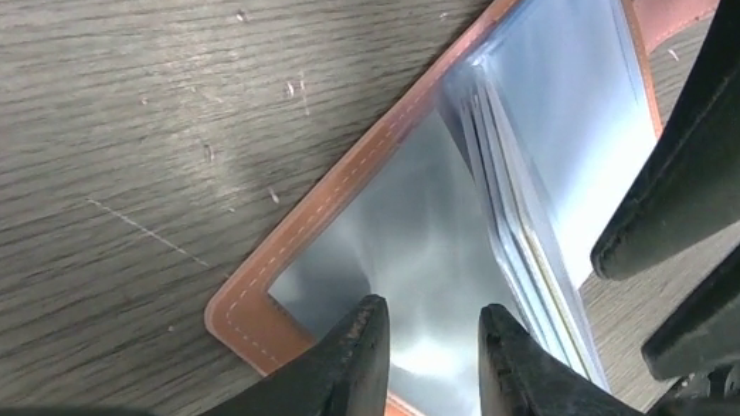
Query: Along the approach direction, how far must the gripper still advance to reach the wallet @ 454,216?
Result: about 31mm
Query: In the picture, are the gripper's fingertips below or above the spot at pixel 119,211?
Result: below
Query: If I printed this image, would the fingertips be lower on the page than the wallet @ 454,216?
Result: yes
